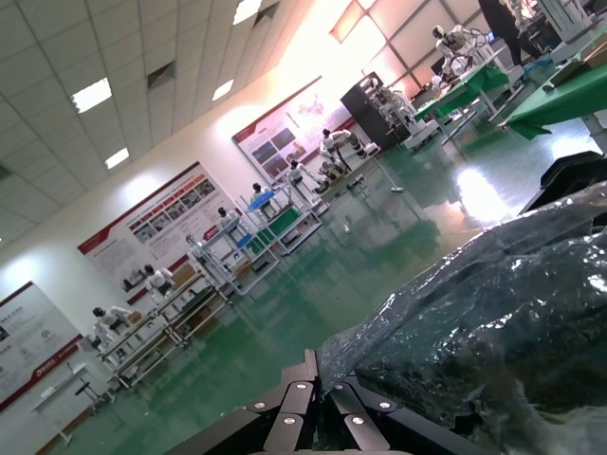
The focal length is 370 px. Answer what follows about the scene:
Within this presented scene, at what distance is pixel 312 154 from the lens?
8.399 m

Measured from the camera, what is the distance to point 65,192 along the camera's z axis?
6.921m

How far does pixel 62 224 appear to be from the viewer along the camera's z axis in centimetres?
718.3

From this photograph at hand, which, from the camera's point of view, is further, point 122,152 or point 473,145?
point 122,152

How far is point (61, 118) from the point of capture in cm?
493.5

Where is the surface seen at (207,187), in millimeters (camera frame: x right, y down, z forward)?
(-2008, -829, 7972)

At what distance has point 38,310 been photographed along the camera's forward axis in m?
6.835

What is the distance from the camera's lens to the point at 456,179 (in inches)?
177.81

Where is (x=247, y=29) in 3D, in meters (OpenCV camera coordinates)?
(-0.961, -3.490, 6.577)

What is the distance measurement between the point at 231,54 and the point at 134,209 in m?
3.625

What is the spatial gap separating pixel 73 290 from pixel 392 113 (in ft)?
23.291

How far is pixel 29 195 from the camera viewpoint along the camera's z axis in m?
6.092

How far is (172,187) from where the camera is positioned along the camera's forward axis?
7788 millimetres

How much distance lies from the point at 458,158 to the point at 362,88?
137.01 inches

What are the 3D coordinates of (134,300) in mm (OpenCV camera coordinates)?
(-3288, 1461, 7297)

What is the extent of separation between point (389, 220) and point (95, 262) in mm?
5704

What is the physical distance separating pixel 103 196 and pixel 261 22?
4.565 m

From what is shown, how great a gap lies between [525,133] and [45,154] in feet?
19.872

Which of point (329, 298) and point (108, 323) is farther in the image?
point (108, 323)

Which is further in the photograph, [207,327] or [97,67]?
[207,327]

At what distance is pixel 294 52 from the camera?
28.259 feet
